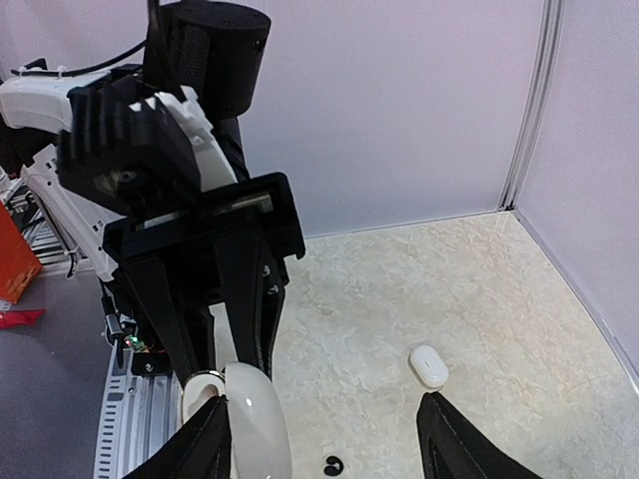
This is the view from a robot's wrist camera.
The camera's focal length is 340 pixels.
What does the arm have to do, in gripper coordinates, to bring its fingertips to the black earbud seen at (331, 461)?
right 0.013 m, down 0.306 m and forward 0.144 m
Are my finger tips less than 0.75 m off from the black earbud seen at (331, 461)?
yes
